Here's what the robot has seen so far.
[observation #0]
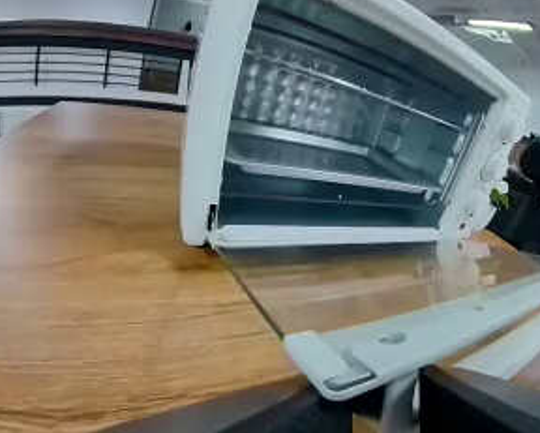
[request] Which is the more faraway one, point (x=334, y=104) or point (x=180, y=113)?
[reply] Point (x=180, y=113).
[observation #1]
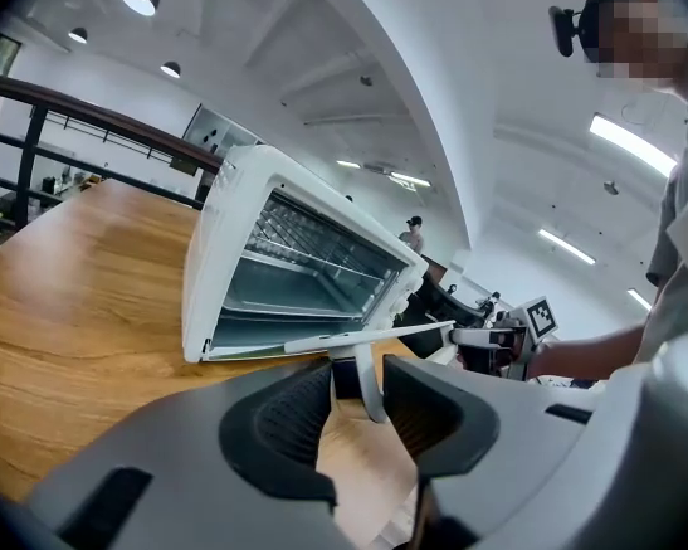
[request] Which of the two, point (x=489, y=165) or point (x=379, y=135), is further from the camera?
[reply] Point (x=379, y=135).
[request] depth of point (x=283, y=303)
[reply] About 12.8 in.
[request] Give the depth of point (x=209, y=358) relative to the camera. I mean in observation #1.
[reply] About 8.0 in.
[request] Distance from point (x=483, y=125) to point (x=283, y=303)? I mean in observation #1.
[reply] About 128.2 in.
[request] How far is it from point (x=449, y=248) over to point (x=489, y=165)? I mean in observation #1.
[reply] About 97.4 in.
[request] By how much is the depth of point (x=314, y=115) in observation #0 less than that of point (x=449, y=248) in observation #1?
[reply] 161.7 in.
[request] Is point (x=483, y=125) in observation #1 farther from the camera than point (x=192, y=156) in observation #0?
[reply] Yep.
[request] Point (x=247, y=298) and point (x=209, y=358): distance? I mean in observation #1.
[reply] About 3.9 in.
